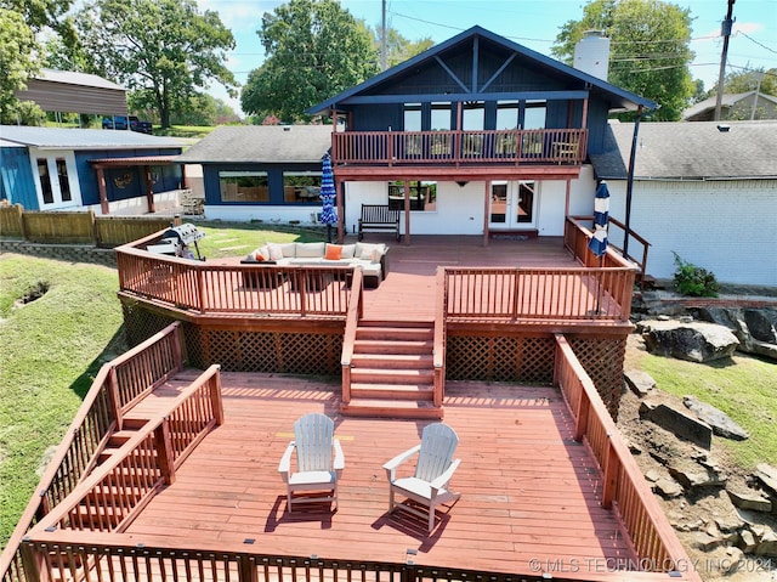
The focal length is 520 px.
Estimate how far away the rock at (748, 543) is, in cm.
847.7
